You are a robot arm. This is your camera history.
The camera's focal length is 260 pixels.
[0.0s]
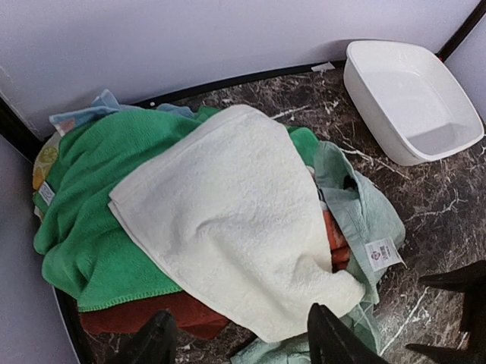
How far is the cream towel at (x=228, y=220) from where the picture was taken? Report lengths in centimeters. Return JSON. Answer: {"result_cm": 20.4}
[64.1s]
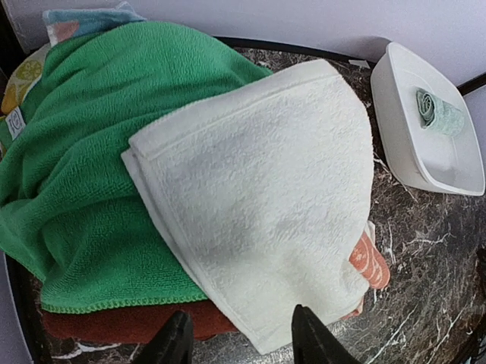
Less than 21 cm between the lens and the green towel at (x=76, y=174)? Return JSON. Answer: {"result": true}
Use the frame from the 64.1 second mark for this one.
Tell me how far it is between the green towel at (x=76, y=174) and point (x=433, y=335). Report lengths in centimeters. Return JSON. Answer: {"result_cm": 62.7}
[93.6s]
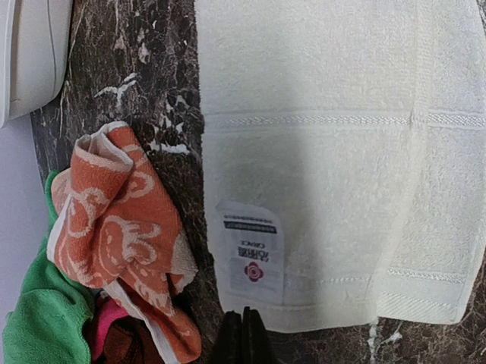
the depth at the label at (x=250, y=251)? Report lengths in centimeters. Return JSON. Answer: {"result_cm": 13.7}
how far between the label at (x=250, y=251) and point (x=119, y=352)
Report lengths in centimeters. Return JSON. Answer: {"result_cm": 18.5}
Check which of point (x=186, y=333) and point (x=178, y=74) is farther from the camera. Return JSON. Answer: {"result": "point (x=186, y=333)"}
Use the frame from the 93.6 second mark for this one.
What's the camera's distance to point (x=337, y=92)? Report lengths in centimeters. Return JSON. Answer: {"result_cm": 9.7}
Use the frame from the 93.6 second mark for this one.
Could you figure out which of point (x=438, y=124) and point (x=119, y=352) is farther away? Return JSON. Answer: {"result": "point (x=119, y=352)"}
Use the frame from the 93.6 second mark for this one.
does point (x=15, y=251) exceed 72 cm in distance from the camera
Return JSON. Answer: {"result": false}
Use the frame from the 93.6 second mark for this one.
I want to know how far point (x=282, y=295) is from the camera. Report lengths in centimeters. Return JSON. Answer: {"result_cm": 13.5}
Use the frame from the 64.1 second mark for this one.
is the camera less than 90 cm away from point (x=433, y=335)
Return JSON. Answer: {"result": true}
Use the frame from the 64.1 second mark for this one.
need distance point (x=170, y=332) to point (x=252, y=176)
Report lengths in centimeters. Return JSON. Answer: {"result_cm": 7.9}
